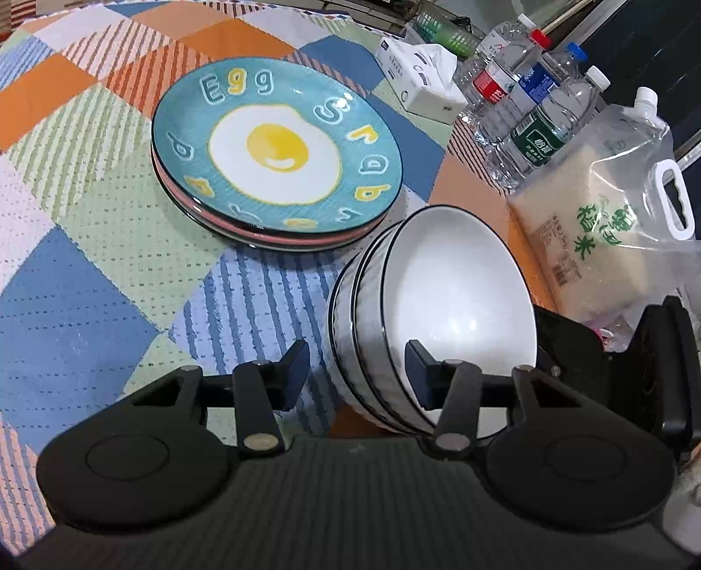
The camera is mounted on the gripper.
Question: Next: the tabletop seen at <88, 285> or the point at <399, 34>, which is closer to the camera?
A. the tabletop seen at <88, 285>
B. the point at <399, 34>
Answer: A.

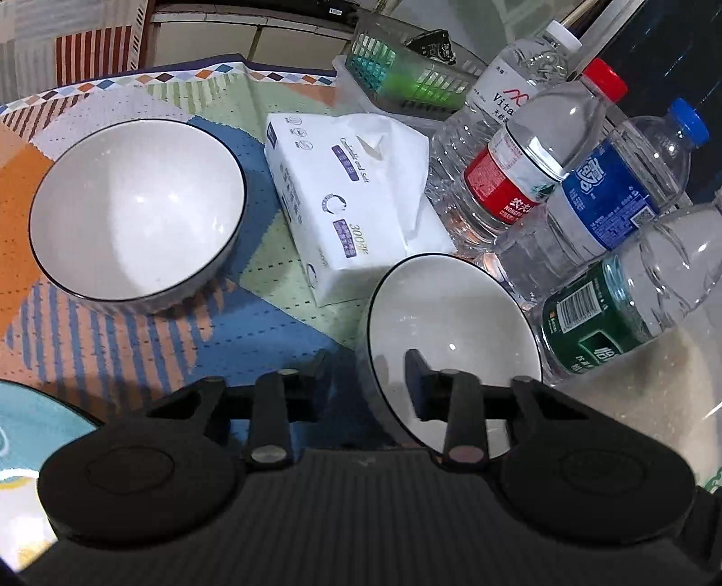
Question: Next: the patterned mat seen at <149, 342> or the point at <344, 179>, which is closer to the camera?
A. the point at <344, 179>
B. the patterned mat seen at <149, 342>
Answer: B.

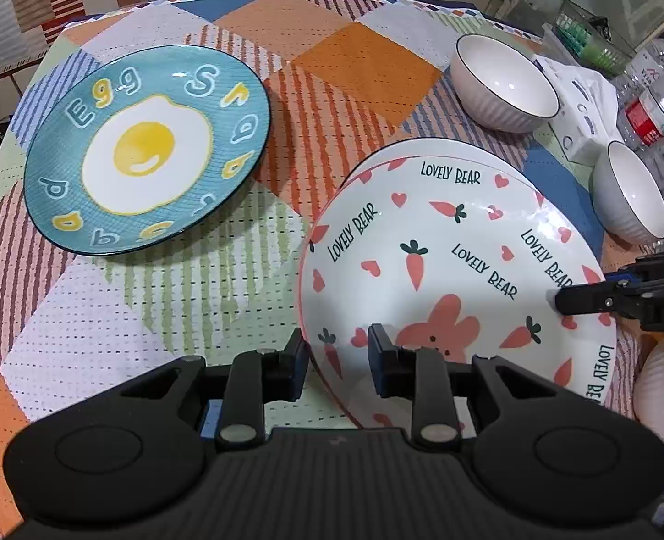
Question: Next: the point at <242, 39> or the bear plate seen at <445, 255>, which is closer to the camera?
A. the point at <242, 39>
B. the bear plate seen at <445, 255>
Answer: B.

